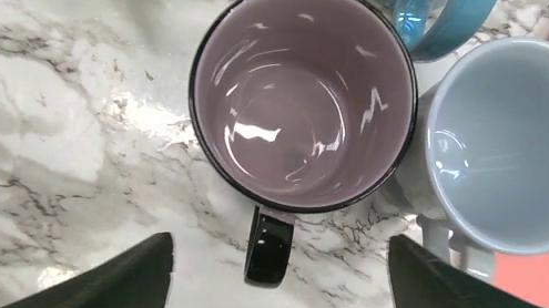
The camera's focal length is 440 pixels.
If the photo were rotated 90 degrees clockwise, which would be further left: the purple mug or the dark handle?
Answer: the dark handle
Scanning upward from the bottom edge of the image, which of the purple mug or the dark handle do you hit first?
Answer: the dark handle
